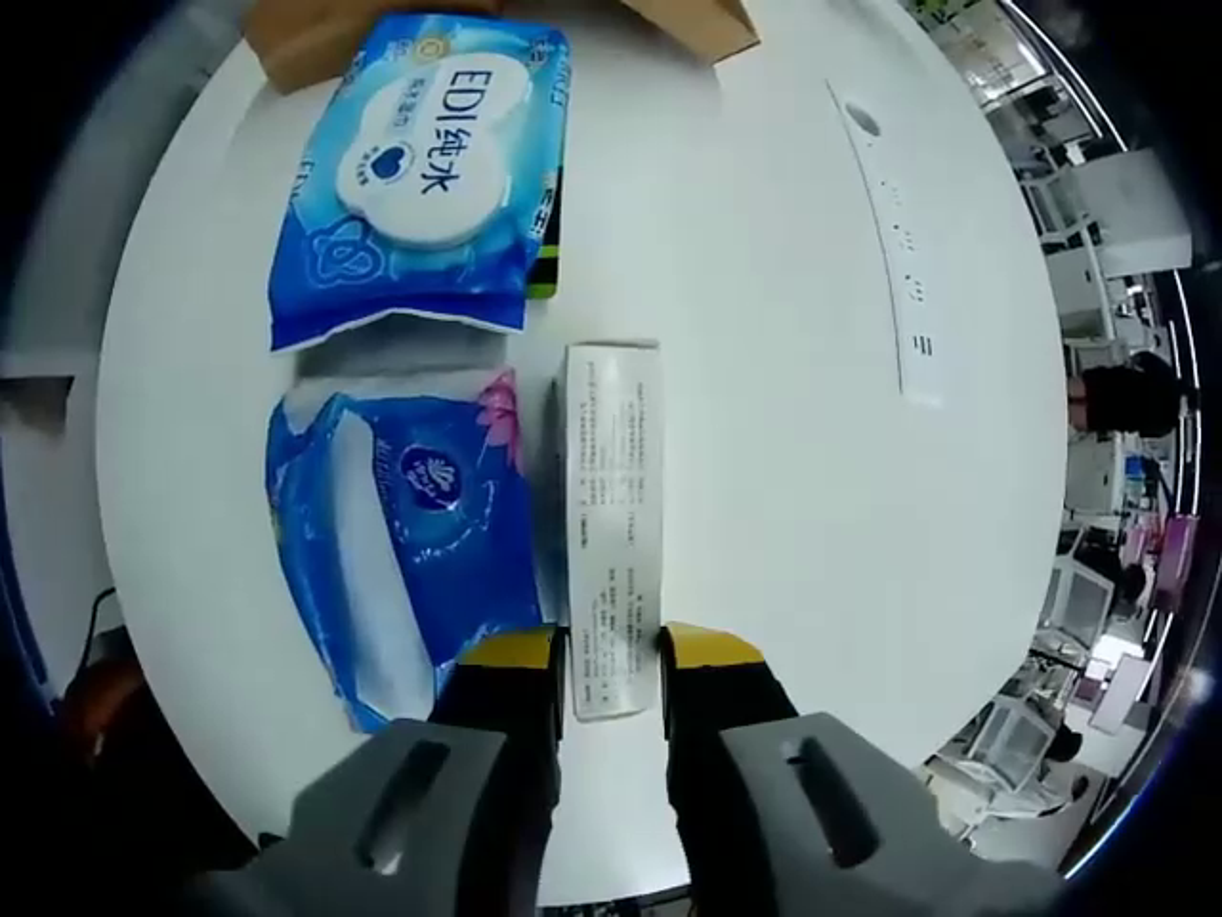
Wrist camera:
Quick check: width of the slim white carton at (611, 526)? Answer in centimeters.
2.7 cm

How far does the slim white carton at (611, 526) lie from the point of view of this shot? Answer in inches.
4.3 in

